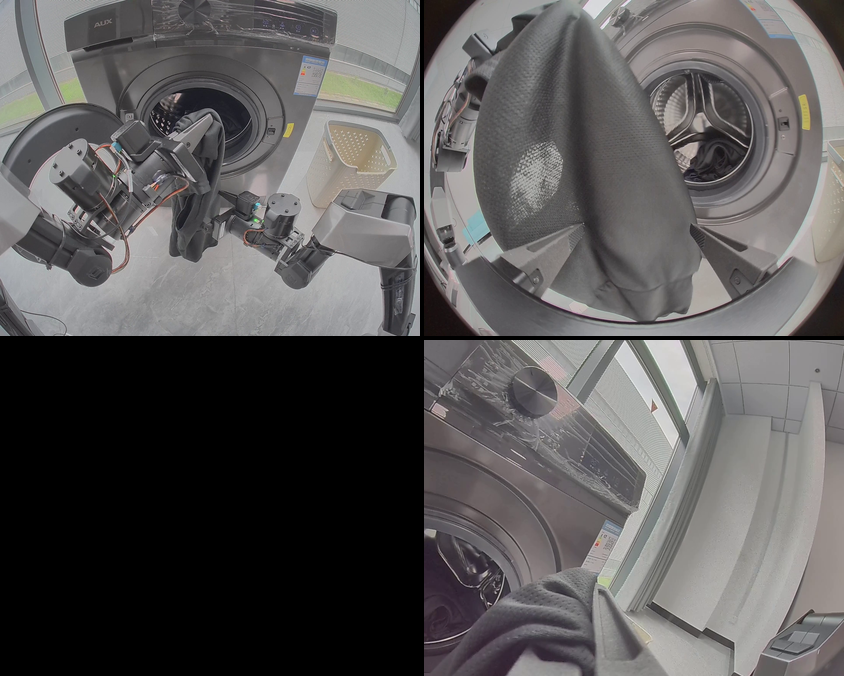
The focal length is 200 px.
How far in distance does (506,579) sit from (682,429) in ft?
7.49

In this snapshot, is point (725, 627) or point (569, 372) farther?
point (725, 627)

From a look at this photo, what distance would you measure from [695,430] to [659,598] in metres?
1.99

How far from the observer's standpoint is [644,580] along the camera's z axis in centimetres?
191.1

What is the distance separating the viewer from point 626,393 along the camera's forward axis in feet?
4.46

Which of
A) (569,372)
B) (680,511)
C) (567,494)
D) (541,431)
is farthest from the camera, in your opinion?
(680,511)

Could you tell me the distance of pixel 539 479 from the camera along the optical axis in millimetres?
227

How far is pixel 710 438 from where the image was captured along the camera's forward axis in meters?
2.38

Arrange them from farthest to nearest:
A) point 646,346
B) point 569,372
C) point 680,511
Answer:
point 680,511
point 646,346
point 569,372

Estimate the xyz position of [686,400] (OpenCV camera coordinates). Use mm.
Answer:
(690, -1253, 2193)

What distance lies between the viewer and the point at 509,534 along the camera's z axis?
0.23 metres

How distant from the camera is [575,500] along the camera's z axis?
0.29 metres

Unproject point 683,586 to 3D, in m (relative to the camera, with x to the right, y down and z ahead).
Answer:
(0.598, 0.915, 2.320)

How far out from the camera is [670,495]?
2.05 m

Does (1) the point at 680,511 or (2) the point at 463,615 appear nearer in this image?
(2) the point at 463,615

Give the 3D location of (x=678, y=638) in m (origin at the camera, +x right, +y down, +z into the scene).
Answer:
(0.509, 1.327, 1.898)

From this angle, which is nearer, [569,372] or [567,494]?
[567,494]

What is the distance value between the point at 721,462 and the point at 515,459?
9.052 feet

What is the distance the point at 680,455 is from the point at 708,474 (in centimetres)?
61.6

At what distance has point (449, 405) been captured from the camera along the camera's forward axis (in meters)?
0.12

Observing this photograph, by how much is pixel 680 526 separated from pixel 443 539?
213.0cm

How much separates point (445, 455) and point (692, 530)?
2536 millimetres

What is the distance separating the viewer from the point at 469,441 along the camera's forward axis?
0.15m
